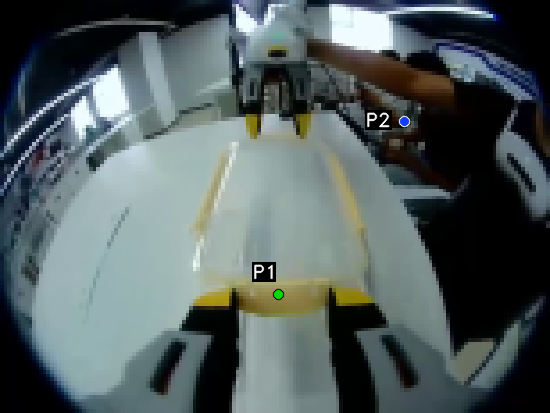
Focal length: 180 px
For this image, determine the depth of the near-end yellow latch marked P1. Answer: Estimated at 0.103 metres.
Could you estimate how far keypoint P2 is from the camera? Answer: Approximately 0.829 metres.
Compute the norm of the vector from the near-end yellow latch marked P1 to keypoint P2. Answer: Approximately 1.207 metres.
